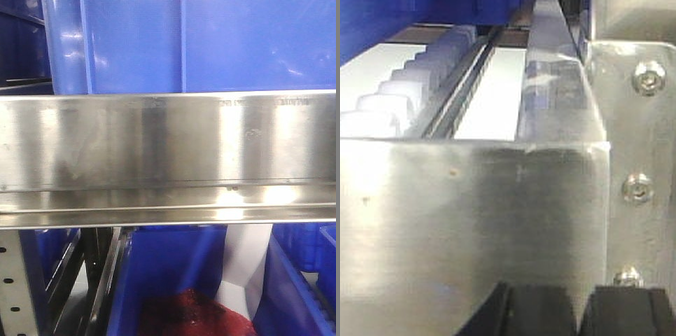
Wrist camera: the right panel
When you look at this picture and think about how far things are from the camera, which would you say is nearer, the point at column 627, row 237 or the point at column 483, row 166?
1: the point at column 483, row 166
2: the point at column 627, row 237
1

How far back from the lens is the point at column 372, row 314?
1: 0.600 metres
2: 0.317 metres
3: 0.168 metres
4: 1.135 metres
3

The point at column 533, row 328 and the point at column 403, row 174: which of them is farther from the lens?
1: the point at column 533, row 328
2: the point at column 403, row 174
2

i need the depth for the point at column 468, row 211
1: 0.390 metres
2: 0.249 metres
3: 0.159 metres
3

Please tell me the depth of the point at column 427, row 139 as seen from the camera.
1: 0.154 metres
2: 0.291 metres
1

